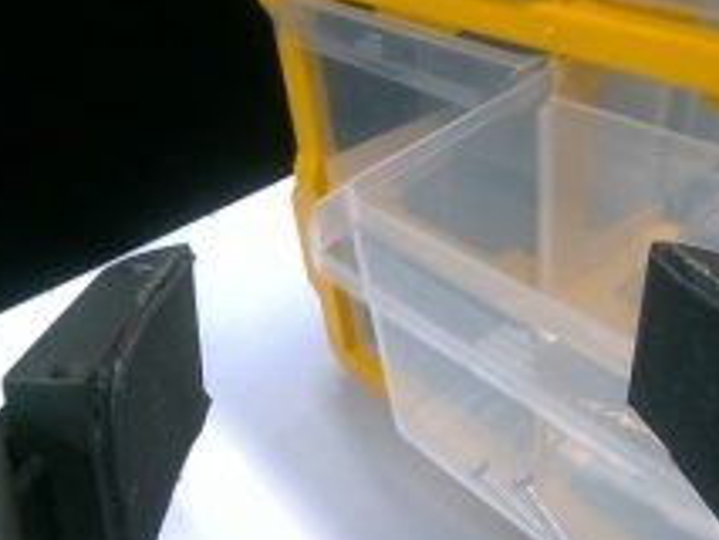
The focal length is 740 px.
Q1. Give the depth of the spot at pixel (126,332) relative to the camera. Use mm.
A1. 83 millimeters

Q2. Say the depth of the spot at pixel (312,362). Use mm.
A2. 412 millimeters

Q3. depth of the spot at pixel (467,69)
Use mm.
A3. 210 millimeters

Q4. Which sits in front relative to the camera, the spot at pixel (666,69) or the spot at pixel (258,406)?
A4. the spot at pixel (666,69)

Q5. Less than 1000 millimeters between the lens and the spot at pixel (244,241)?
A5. yes

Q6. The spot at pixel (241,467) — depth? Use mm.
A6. 357 millimeters

